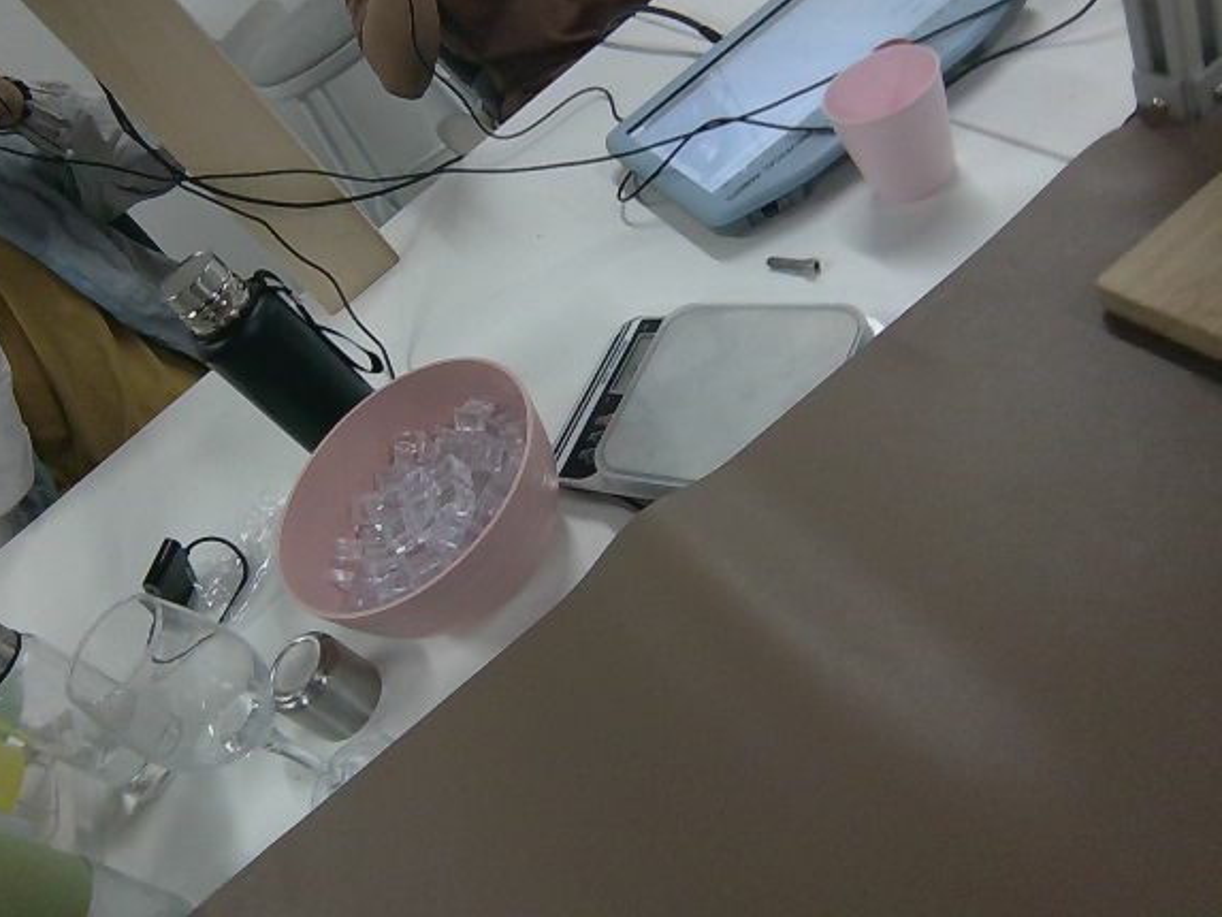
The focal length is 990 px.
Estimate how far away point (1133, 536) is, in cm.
35.9
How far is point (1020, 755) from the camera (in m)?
0.334
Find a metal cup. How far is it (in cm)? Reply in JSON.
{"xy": [329, 687], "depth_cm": 61.6}
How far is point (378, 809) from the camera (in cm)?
46.0
